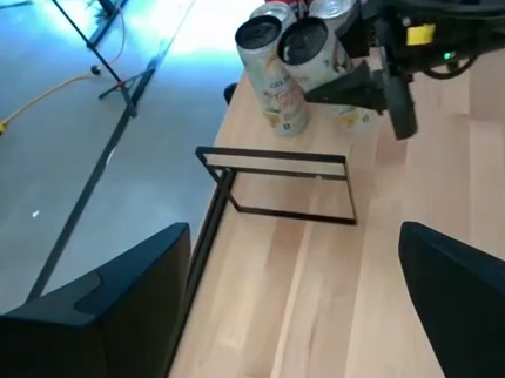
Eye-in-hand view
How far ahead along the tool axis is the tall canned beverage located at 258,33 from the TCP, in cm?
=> 35.4 centimeters.
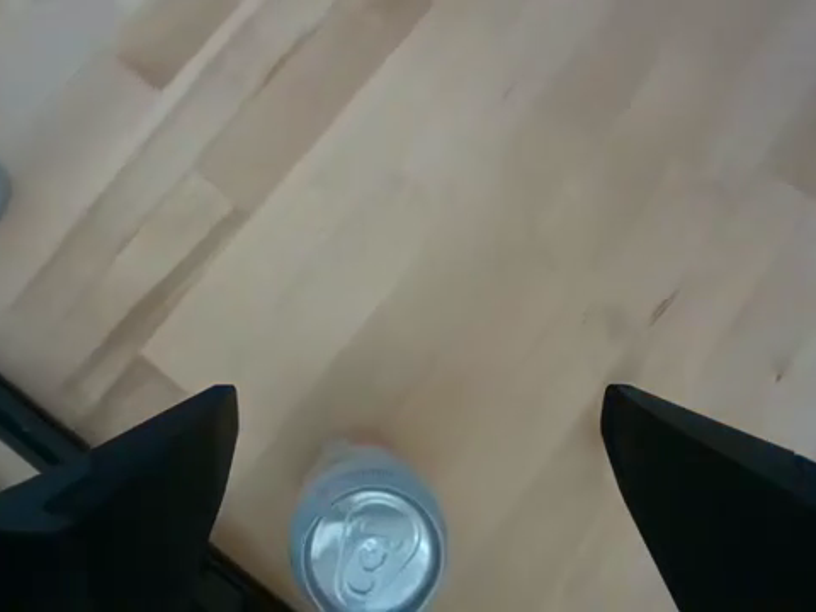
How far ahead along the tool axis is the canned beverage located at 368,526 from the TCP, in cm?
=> 7.1 centimeters.
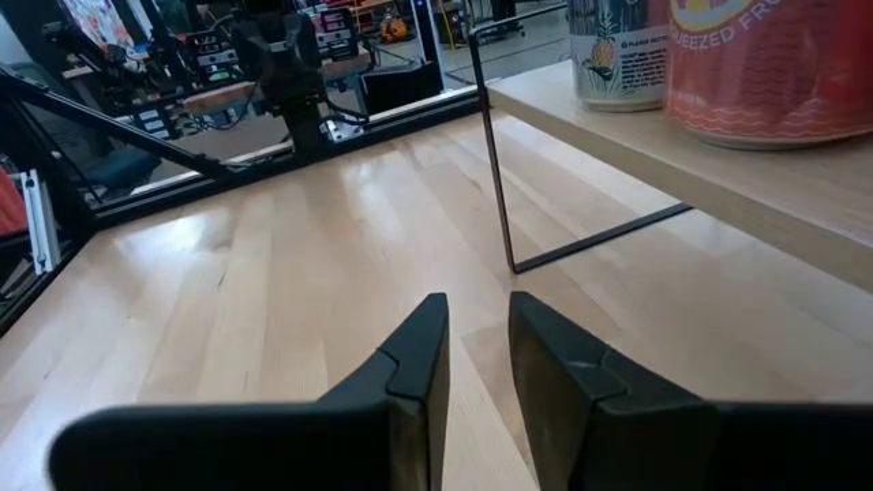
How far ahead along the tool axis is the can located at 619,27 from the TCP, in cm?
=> 9.0 centimeters.
